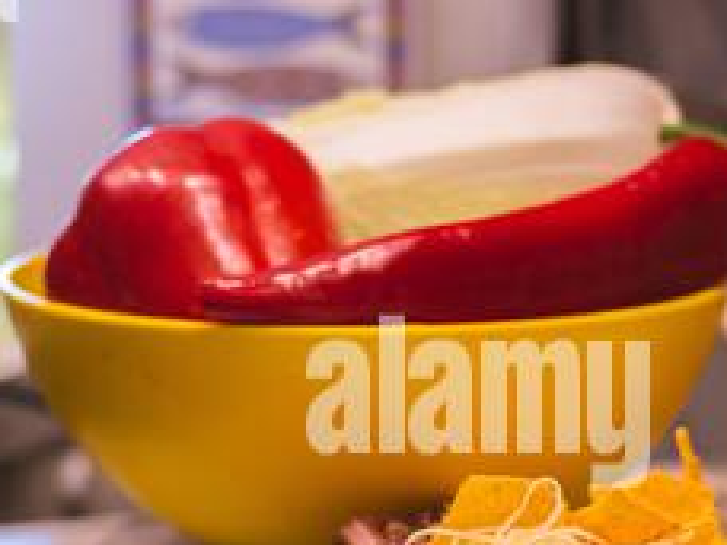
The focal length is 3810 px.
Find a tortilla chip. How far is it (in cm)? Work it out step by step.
Pixel: (655, 511)
Edges: (569, 521), (715, 505)
Apparent size = √((715 − 569)² + (521 − 505)²) = 147 px
True size ≈ 5.2 cm
Distance from the camera = focal length × true size / apparent size = 3810 × 5.2 / 147 = 134.8 cm
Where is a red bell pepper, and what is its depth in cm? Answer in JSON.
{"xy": [527, 256], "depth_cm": 144.0}
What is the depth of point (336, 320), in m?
1.42
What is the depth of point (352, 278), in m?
1.42
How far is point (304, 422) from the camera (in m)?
1.42
